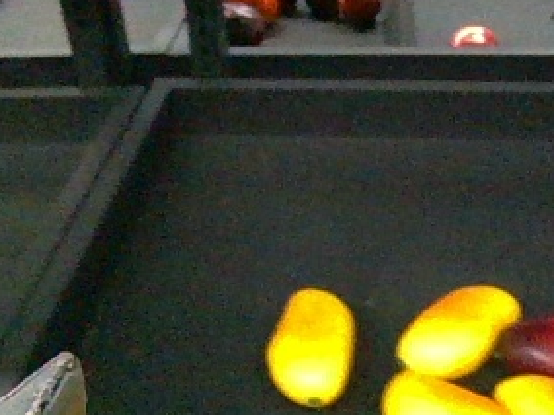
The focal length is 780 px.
**Question:** Depth estimate for the point at (67,410), please. Give it in centimetres. Tell me briefly.
**Answer:** The point at (67,410) sits 9.5 cm from the camera.

**Question:** Which is nearer to the camera, would you say: the point at (301,414) or the point at (65,378)? Use a full sentence.
**Answer:** The nearer to the camera, of the point at (301,414) and the point at (65,378), is the point at (65,378).

**Question:** distance from camera to the point at (391,363) in centimetres? Use a full sentence.
**Answer:** In camera coordinates, the point at (391,363) has a depth of 66.2 cm.

